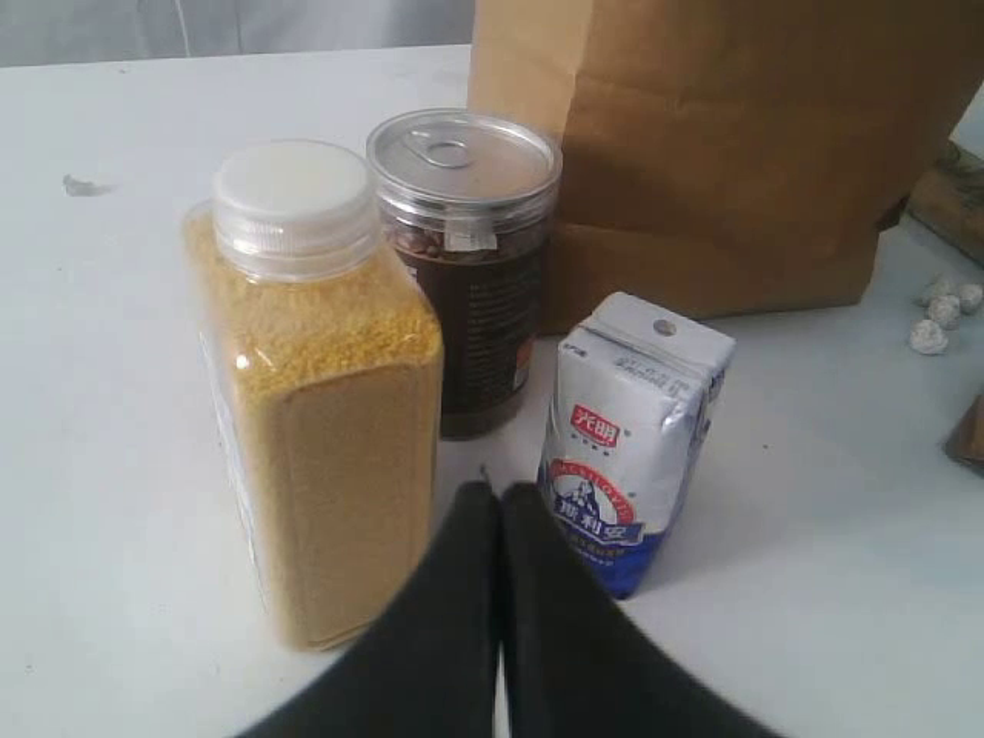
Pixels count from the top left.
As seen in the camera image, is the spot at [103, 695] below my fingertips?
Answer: Yes.
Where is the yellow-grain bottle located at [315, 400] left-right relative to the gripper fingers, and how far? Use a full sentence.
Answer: The left/right displacement of the yellow-grain bottle located at [315, 400] relative to the tool tip is 4.2cm to the left.
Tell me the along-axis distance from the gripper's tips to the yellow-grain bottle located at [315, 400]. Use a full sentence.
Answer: Measured along the approach axis, the fingertips are short of the yellow-grain bottle located at [315, 400] by 5.9cm.
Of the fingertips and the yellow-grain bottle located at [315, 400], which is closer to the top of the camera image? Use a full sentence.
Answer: The yellow-grain bottle located at [315, 400] is closer to the top edge than the fingertips.
